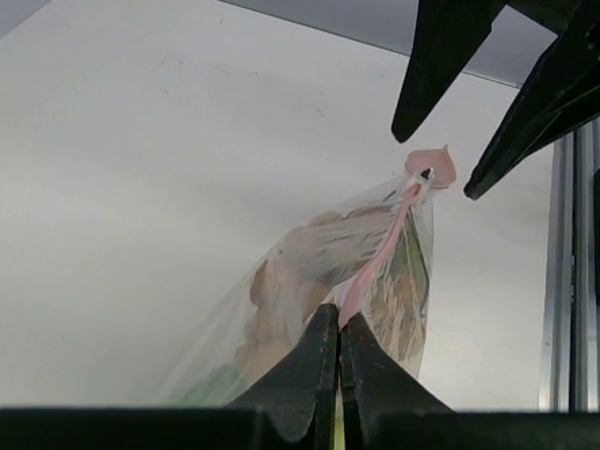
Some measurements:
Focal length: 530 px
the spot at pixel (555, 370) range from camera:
18.2 in
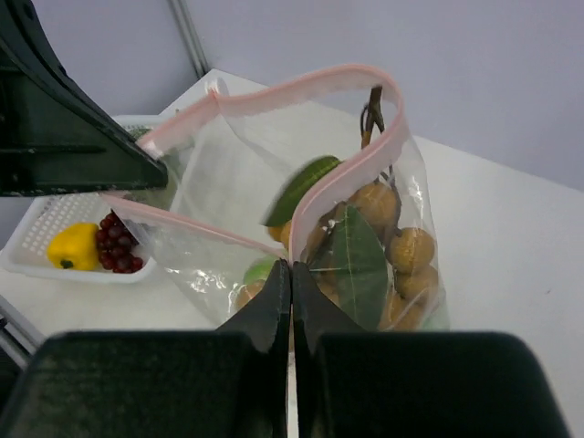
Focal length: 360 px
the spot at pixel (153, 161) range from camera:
8.0 in
